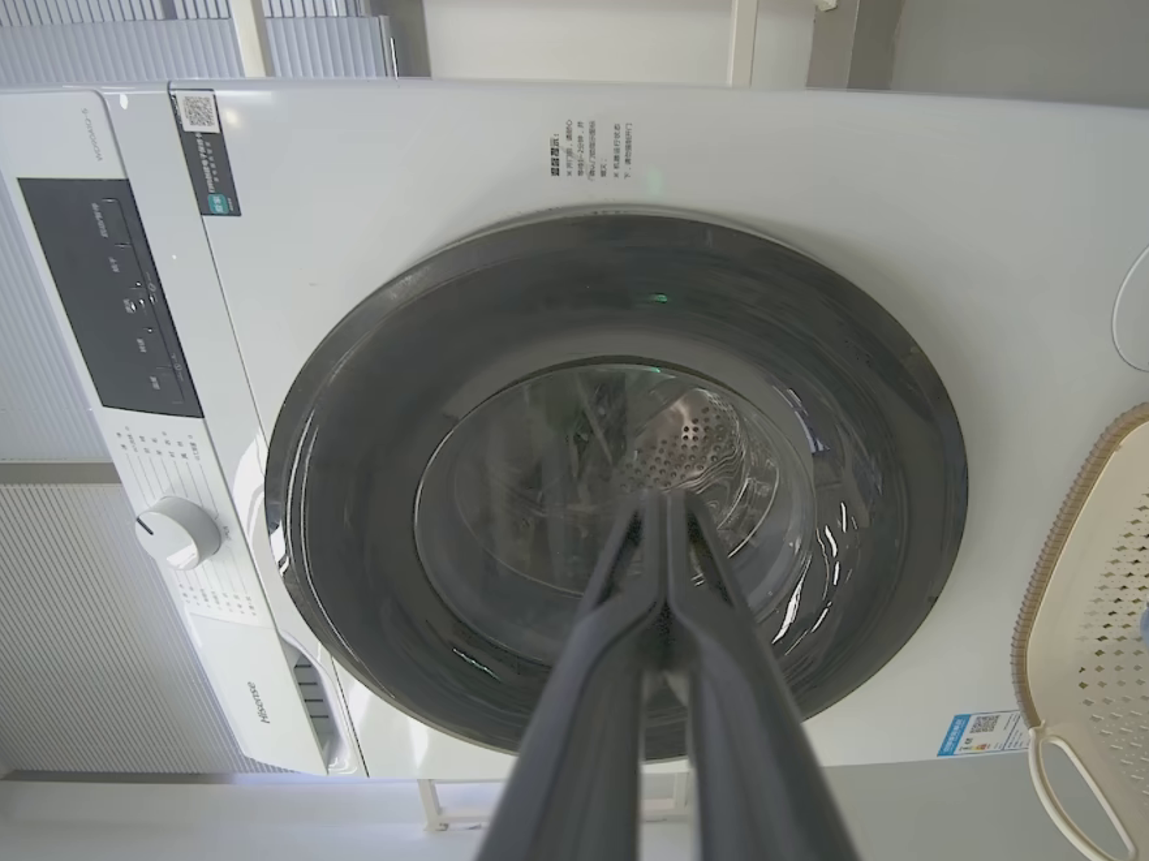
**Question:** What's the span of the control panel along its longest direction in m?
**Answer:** It's about 0.148 meters long.

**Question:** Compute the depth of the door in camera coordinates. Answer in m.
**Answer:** Looks like 0.395 meters.

